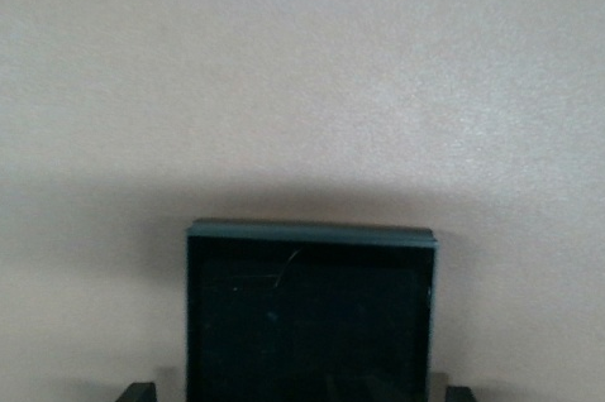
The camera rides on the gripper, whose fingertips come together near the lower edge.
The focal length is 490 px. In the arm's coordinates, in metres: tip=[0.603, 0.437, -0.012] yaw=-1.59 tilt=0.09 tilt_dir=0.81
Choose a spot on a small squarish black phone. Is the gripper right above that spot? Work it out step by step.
Small squarish black phone: pixel (309, 358)
Spot straight below the gripper: (305, 396)
Gap right in the picture ≈ 0.005 m
Gap up in the picture ≈ 0.021 m
Picture right, in the arm's axes = (cos(yaw), sin(yaw)) = (cos(-1.59), sin(-1.59)) = (-0.019, -1.000)
Picture up, in the arm's axes = (-sin(yaw), cos(yaw)) = (1.000, -0.019)
Move = gap right * picture right + gap up * picture up = 0.005 * (-0.019, -1.000) + 0.021 * (1.000, -0.019) = (0.021, -0.005) m
Target = tip + move = (0.603, 0.437) + (0.021, -0.005) = (0.624, 0.432) m
Distance to move = sqrt(0.021^2 + (-0.005)^2) = 0.022 m
Lined up (within 0.02 m)? 0.022 >= 0.02, so no
